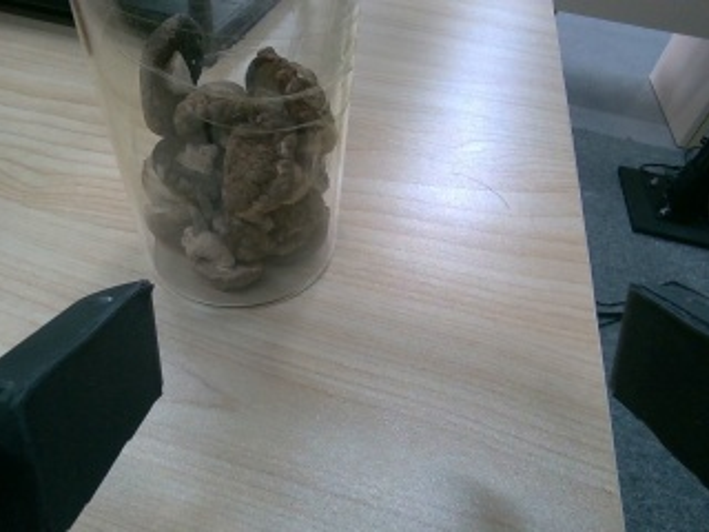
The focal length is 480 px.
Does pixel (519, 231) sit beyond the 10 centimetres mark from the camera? yes
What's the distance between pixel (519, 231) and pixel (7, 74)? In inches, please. Just about 10.0 inches.
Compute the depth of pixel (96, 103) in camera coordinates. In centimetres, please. Somewhere near 22.2 centimetres.
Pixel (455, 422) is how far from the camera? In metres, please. It's roughly 0.130 metres from the lens.
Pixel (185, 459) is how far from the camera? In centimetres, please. Looks like 11.6 centimetres.
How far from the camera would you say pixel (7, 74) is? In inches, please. Looks like 9.2 inches.
